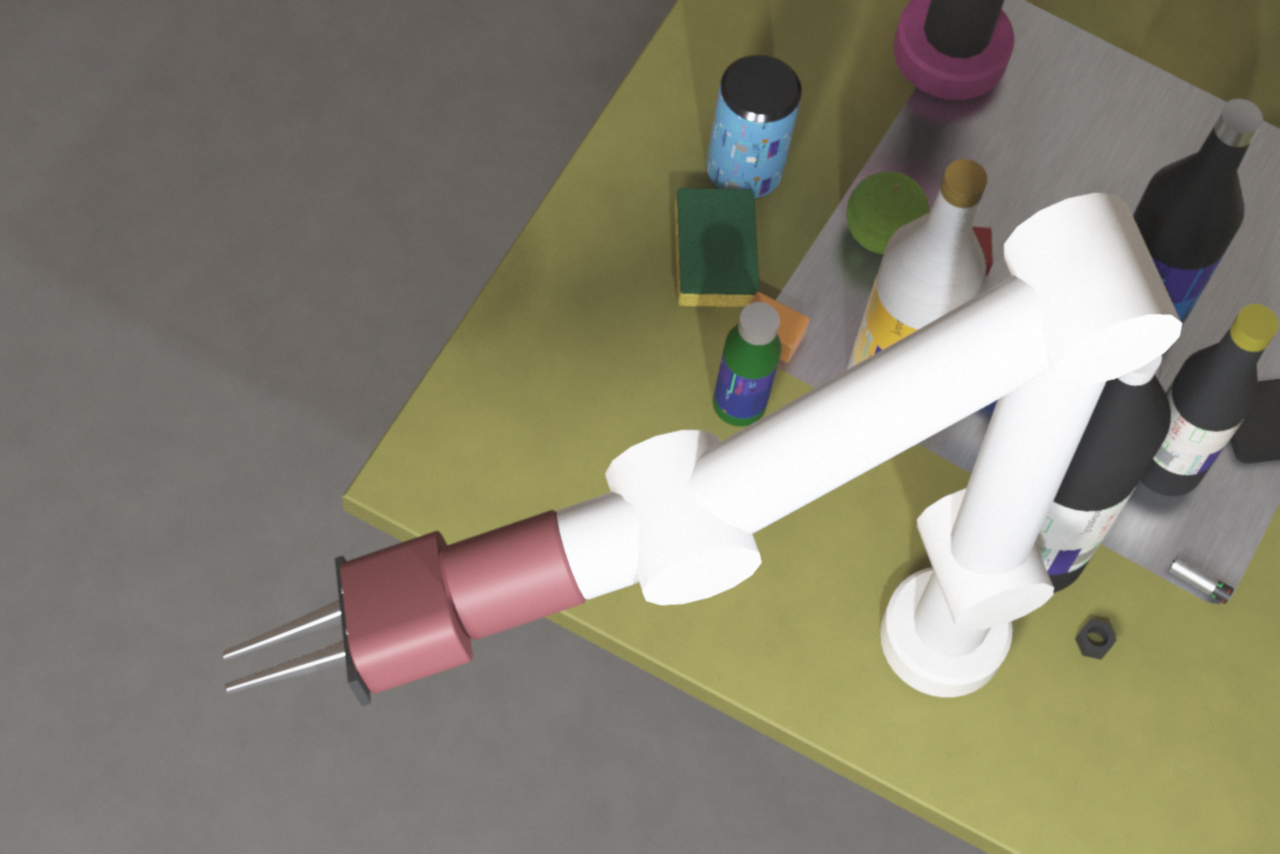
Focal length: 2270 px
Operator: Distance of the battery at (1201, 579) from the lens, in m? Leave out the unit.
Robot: 1.77
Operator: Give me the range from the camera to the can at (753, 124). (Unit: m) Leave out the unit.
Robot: 1.81
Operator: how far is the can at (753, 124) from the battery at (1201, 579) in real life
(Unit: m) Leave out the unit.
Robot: 0.50
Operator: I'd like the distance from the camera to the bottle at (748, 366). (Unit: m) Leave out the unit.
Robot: 1.73
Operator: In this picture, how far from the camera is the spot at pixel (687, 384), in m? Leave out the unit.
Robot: 1.83
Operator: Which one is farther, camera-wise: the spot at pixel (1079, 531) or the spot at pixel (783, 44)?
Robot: spot at pixel (783, 44)
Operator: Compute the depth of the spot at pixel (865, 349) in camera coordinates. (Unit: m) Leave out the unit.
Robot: 1.77
